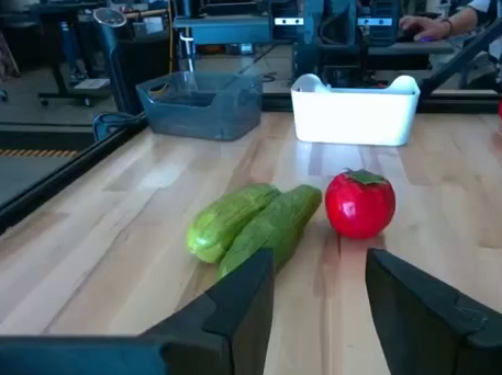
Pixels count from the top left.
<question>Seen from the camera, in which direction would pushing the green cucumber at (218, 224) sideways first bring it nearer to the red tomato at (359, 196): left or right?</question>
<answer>Right</answer>
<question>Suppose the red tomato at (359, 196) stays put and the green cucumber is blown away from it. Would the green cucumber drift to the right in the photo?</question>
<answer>No</answer>
